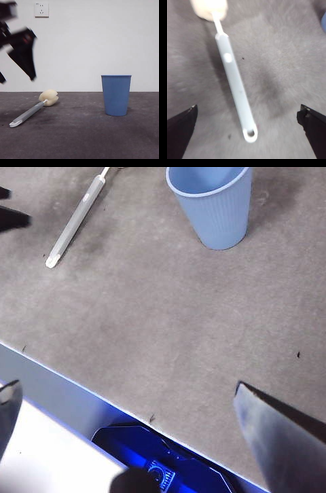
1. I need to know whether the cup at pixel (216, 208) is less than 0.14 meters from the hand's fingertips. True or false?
false
